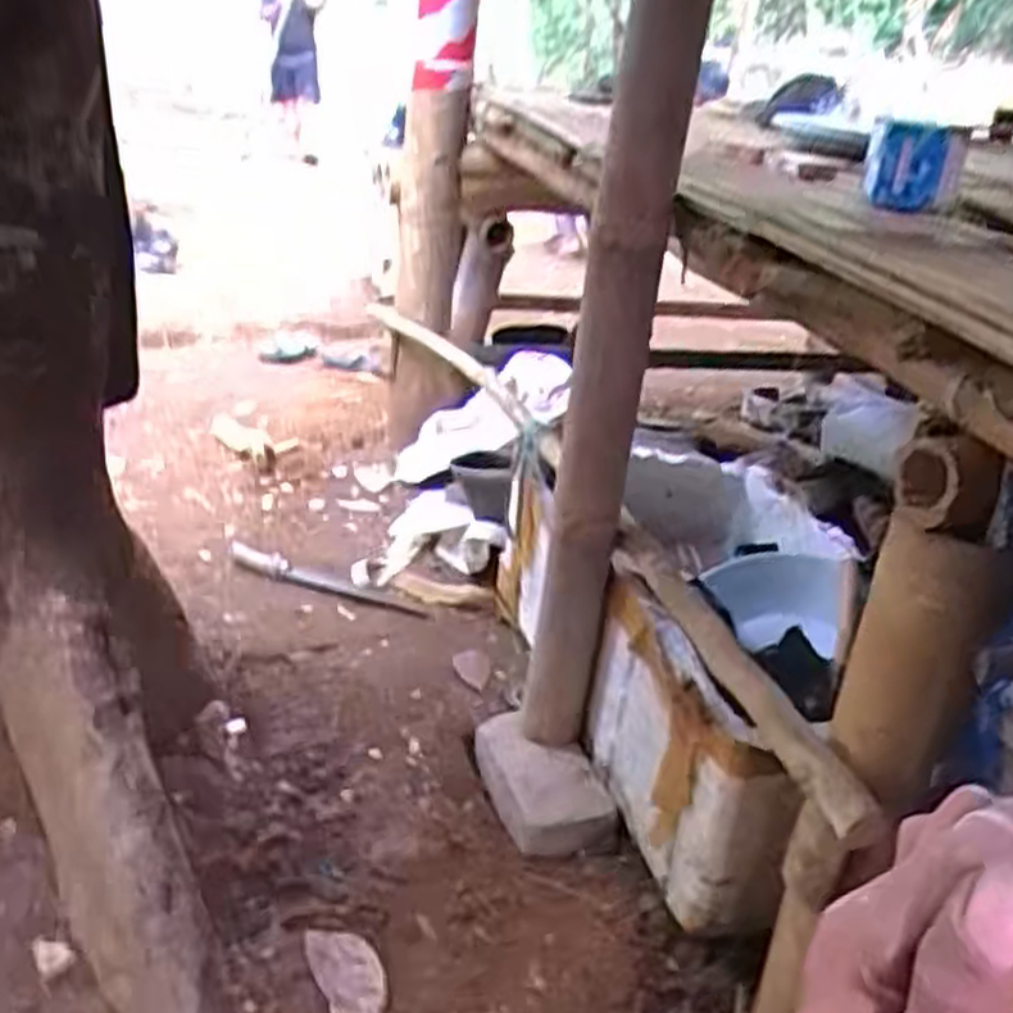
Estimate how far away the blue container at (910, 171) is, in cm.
104.6
